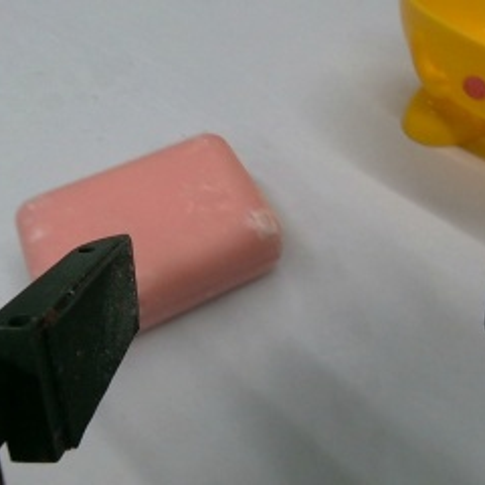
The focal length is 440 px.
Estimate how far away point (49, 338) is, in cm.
6.3
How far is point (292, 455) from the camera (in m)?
0.128
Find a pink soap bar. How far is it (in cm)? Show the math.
Location: (180, 199)
Edge pixels: (123, 164), (178, 311)
Span in the image = √((178 − 123)² + (311 − 164)²) = 157 px
Real span ≈ 5.3 cm
Depth = focal length × real span / span in the image = 440 × 5.3 / 157 = 14.9 cm
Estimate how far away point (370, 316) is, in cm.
15.2
